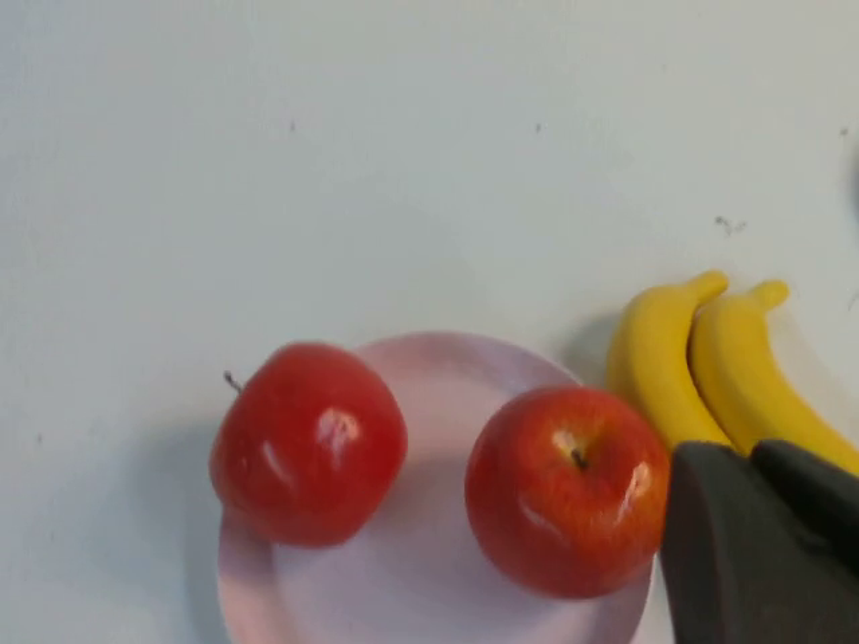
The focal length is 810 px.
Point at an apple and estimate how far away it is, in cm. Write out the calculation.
Location: (568, 470)
Opposite edges: (554, 595), (577, 386)
Span in the image = √((577 − 554)² + (595 − 386)²) = 210 px
Real span ≈ 8.0 cm
Depth = focal length × real span / span in the image = 810 × 8.0 / 210 = 30.9 cm
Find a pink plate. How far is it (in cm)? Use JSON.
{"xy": [412, 580], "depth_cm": 35.3}
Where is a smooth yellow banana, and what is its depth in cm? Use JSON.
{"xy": [646, 365], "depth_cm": 35.9}
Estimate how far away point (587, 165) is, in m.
0.48
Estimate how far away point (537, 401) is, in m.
0.31
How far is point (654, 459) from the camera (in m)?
0.31
